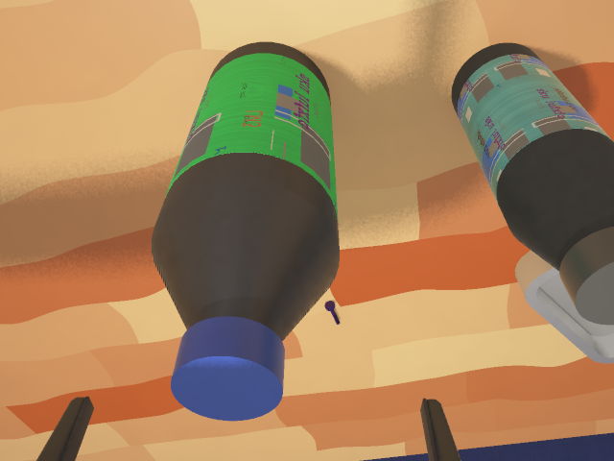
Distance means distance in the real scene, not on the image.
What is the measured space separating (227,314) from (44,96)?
0.638ft

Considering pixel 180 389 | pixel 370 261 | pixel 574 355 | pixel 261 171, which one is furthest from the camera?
pixel 574 355

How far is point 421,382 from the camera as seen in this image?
428 mm

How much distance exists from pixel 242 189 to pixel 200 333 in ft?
0.149

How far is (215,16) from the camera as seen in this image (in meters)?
0.245

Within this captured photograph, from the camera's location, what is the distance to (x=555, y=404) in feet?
1.465

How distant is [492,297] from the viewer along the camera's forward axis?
1.191 feet

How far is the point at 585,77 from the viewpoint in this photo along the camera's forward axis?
262mm

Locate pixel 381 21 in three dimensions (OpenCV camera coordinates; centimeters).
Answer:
(3.5, -9.8, 24.5)

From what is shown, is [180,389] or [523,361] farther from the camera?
[523,361]

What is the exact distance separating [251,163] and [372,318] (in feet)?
0.776

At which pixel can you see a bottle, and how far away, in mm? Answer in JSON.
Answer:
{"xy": [248, 228], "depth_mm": 154}

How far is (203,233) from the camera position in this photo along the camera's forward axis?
0.509 ft

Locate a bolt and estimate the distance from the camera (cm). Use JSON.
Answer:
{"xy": [331, 307], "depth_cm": 36.1}

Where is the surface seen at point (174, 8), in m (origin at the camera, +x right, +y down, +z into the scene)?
(-0.062, -0.103, 0.242)

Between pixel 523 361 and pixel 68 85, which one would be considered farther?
pixel 523 361

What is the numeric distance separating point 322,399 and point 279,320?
315 millimetres

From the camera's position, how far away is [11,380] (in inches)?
16.97

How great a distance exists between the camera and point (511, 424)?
0.467 m
